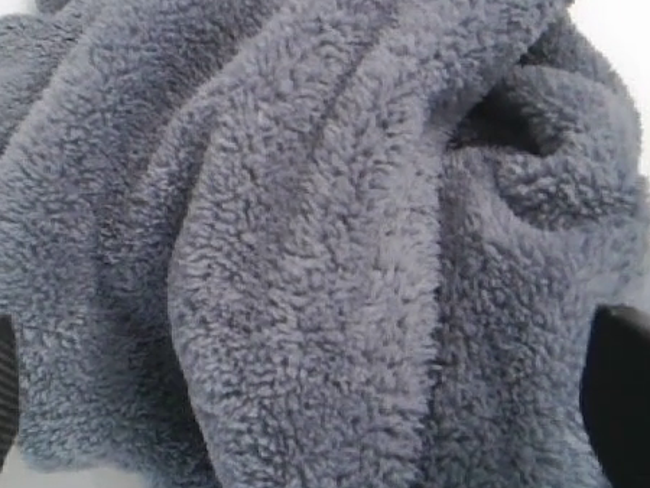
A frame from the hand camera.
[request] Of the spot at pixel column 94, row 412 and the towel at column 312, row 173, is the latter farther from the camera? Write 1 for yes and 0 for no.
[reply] 0
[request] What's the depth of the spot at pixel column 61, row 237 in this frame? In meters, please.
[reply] It's 0.173 m away.
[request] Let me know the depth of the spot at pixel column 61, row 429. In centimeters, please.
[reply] 18.0 cm from the camera.
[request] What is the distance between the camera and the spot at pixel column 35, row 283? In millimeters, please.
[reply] 173 mm, roughly.
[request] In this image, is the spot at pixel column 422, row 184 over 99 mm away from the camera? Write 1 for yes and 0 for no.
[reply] 1
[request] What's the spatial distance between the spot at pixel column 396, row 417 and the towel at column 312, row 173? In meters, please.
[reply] 0.052 m
